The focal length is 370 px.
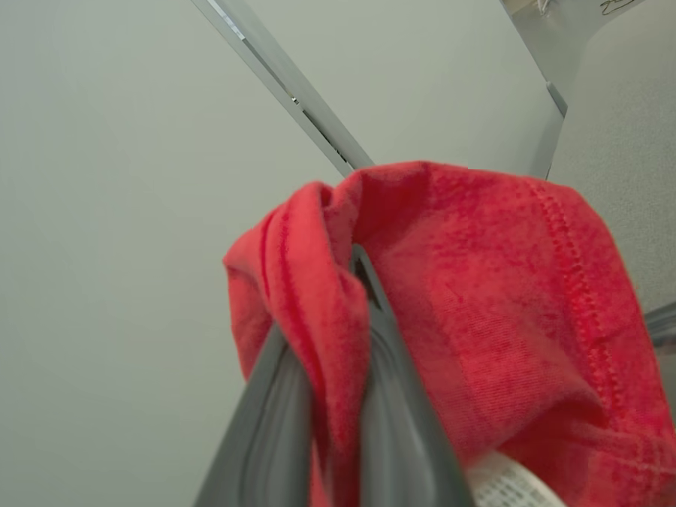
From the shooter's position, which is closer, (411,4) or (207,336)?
(207,336)

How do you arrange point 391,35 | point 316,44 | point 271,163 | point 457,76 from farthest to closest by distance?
point 457,76 > point 391,35 > point 316,44 > point 271,163

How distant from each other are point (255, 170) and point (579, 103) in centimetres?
74.0

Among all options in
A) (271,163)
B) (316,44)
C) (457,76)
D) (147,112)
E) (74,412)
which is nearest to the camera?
(74,412)

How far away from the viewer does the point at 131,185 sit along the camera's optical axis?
0.47m

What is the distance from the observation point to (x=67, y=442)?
0.40m

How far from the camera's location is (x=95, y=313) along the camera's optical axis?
427 millimetres

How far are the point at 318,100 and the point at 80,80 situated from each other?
40.0 centimetres

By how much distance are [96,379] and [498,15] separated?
57.94 inches

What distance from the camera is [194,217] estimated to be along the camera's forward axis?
1.698ft

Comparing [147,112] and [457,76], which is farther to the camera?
[457,76]

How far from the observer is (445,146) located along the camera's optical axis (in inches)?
35.77

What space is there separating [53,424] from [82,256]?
19.1cm

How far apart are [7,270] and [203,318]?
0.23 meters

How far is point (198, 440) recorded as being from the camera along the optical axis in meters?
0.48

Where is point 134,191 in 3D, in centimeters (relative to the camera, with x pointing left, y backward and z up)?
(27.2, -46.9, 8.2)

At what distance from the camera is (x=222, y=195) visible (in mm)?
550

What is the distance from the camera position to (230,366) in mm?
523

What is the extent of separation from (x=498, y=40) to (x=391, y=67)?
57.9 cm

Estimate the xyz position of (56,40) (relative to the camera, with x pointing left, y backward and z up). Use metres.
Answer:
(0.358, -0.423, 0.271)

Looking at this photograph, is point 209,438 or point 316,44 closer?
point 209,438

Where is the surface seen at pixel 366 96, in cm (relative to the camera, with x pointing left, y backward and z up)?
(-6.1, -77.0, 33.8)

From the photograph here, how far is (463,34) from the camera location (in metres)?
1.04
